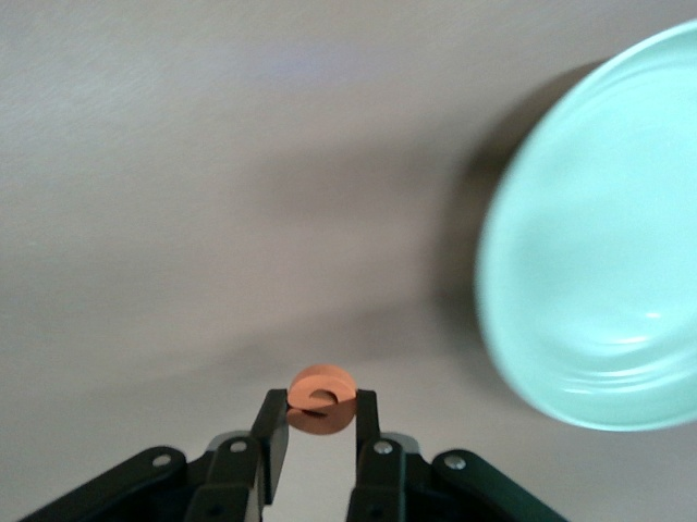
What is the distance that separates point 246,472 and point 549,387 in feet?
0.588

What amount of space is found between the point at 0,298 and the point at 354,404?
0.563 feet

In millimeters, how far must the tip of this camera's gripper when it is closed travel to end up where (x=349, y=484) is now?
111

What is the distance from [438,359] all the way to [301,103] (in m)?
0.146

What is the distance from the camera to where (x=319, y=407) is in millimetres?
145

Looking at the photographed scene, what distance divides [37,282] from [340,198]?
14.4 centimetres

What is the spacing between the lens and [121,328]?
20.3 cm

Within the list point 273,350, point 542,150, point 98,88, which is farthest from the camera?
point 273,350

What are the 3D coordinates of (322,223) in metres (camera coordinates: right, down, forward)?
(-0.013, -0.018, 0.197)

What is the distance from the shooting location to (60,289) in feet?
0.635

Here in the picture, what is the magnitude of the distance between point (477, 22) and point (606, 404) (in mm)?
209

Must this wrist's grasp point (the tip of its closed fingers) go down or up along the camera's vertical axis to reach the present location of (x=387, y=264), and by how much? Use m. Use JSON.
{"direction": "up", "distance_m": 0.059}

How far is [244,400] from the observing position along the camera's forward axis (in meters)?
0.223

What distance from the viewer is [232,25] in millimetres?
168

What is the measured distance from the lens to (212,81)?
0.568 ft

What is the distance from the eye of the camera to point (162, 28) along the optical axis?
0.165m

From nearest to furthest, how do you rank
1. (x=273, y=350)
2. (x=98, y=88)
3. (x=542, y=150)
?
(x=98, y=88), (x=542, y=150), (x=273, y=350)

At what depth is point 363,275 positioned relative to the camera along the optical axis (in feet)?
0.679

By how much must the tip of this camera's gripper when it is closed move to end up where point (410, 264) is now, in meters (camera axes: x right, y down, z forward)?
(0.040, -0.059, 0.044)

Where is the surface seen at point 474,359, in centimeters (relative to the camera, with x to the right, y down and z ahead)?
(6.7, 5.3, 22.9)

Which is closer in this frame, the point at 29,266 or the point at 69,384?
the point at 29,266

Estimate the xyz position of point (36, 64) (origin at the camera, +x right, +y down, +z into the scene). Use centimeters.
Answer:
(-12.4, -7.8, 16.4)

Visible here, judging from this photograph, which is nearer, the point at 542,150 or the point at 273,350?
the point at 542,150

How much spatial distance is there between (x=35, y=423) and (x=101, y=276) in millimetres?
91

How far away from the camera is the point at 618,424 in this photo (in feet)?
0.748

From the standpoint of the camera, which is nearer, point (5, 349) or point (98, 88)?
point (98, 88)

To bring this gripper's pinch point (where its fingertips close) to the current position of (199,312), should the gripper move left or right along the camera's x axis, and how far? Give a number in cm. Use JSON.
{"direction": "left", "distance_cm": 6.3}
